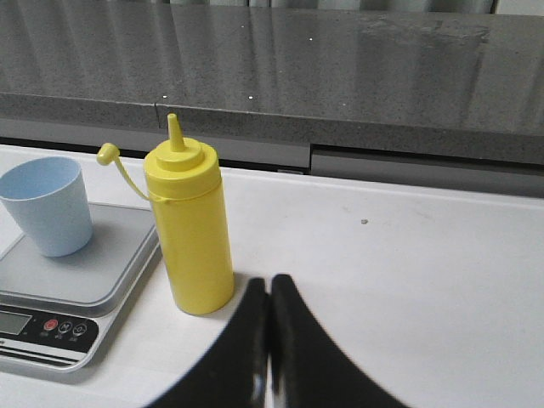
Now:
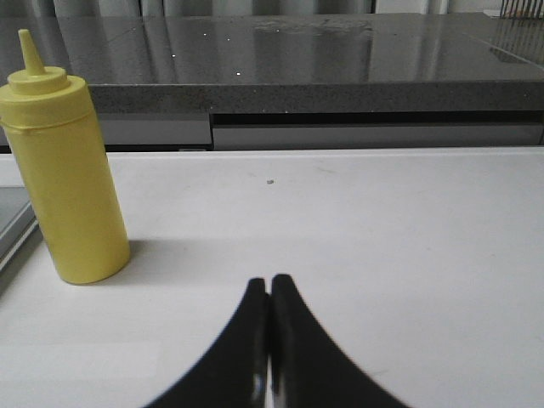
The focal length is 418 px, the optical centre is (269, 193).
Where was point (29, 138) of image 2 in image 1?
[168, 207]
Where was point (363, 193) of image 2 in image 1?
[459, 249]
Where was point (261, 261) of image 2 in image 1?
[350, 317]
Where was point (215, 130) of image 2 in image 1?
[314, 156]
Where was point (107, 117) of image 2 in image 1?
[217, 136]
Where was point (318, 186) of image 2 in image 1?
[412, 233]
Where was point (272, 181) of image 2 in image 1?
[366, 221]
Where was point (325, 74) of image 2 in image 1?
[434, 112]
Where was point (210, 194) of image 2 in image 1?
[305, 228]
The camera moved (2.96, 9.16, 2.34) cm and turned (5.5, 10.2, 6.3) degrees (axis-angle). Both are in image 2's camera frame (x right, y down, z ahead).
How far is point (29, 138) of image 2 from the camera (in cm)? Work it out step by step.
In image 1: (168, 207)
Lens distortion: small
Without the rotation = (168, 207) rotated by (-5.5, -10.2, -6.3) degrees = (88, 266)
Parallax in y = 266 - 138 = 128 px
Pixels from centre = 266 - 193 = 73 px
Depth = (focal length * move down - pixels from centre * move ahead) / parallax = (418 * 9.16 - 73 * 2.34) / 128 = (3828.88 - 170.82) / 128 = 3658.06 / 128 = 28.6 cm
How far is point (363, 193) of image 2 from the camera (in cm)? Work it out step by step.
In image 1: (459, 249)
Lens distortion: small
Without the rotation = (459, 249) rotated by (-5.5, -10.2, -6.3) degrees = (384, 269)
Parallax in y = 269 - 193 = 76 px
Pixels from centre = 269 - 193 = 76 px
Depth = (focal length * move down - pixels from centre * move ahead) / parallax = (418 * 9.16 - 76 * 2.34) / 76 = (3828.88 - 177.84) / 76 = 3651.04 / 76 = 48.0 cm
